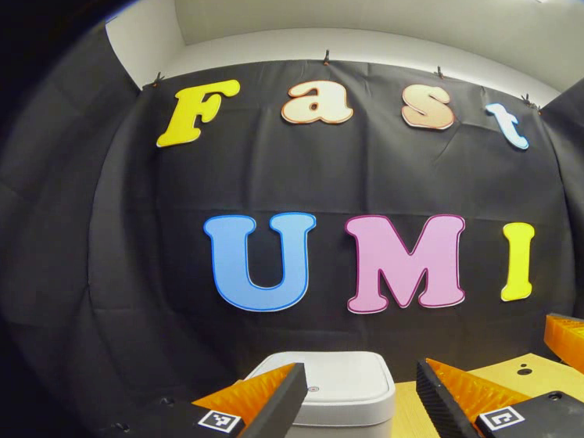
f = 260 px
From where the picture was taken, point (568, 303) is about 46.6cm away.
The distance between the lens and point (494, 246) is 58.7cm.
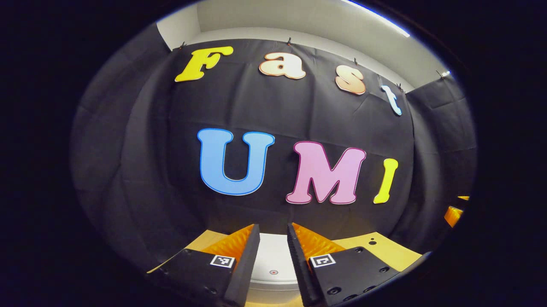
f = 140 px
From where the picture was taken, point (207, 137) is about 54.3cm away.
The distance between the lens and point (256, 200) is 57.9cm.
